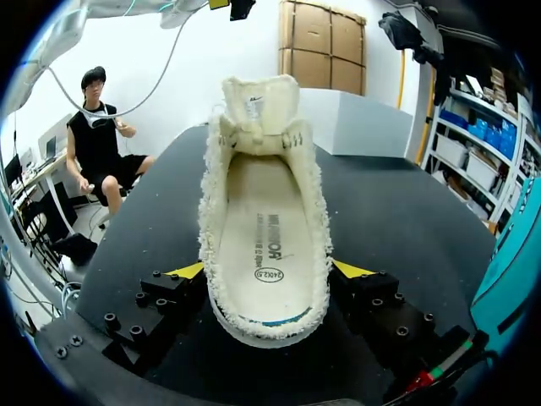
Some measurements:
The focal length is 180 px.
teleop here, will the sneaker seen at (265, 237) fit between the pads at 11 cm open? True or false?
True
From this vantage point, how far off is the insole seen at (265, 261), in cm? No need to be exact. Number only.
11
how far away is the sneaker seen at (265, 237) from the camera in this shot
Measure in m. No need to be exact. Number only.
0.12
